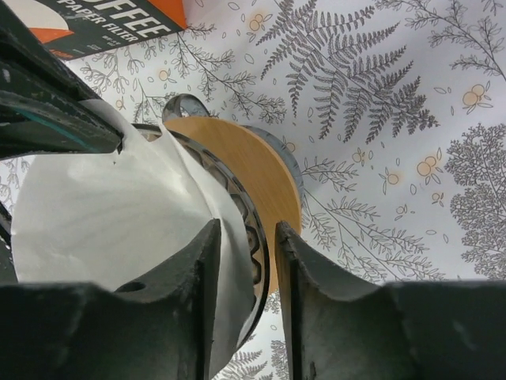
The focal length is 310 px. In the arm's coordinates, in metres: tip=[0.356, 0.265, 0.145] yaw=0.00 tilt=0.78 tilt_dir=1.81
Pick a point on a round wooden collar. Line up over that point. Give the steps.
Round wooden collar: pixel (267, 181)
Going straight down, the gripper lands at: (247, 227)
Offset right in the image ≈ 0.006 m
Offset up in the image ≈ 0.020 m
Image right, in the arm's axes = (cos(yaw), sin(yaw)) = (cos(0.00), sin(0.00)) = (1.000, 0.000)
Image up, in the arm's axes = (-sin(yaw), cos(yaw)) = (0.000, 1.000)
Move = offset right × image right + offset up × image up = 0.006 × (1.000, 0.000) + 0.020 × (0.000, 1.000) = (0.006, 0.020) m
Goal = tip + move = (0.356, 0.265) + (0.006, 0.020) = (0.362, 0.285) m
Distance to move = √(0.006² + 0.020²) = 0.021 m
Lined up already (within 0.02 m)? 0.021 ≥ 0.02, so no
